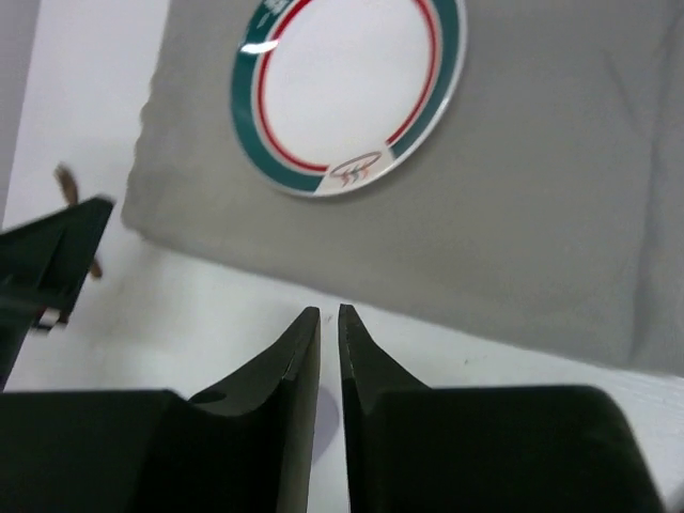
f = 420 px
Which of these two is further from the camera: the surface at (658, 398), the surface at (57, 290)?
The surface at (57, 290).

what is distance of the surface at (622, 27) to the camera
0.244 metres.

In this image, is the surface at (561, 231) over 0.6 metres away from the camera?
No.

